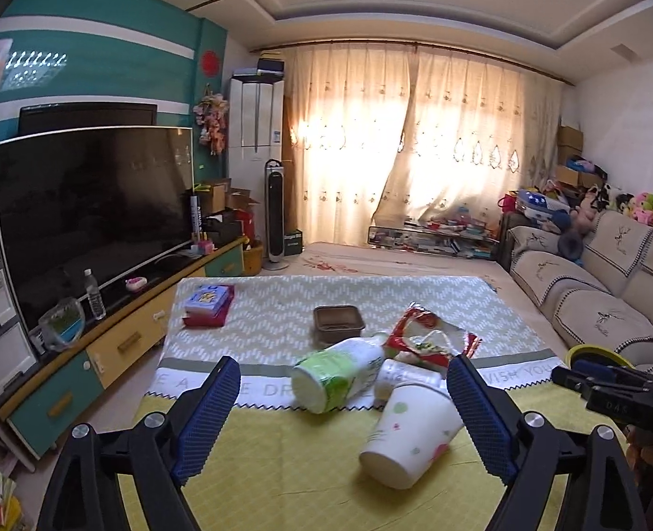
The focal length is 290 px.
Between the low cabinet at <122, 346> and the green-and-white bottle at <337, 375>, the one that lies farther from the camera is the low cabinet.
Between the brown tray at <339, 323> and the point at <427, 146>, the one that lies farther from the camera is the point at <427, 146>.
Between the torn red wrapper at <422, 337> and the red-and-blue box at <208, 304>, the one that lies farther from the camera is the red-and-blue box.
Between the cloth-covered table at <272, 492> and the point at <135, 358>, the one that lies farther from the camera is the point at <135, 358>.
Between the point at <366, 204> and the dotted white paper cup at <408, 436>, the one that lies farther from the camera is the point at <366, 204>.
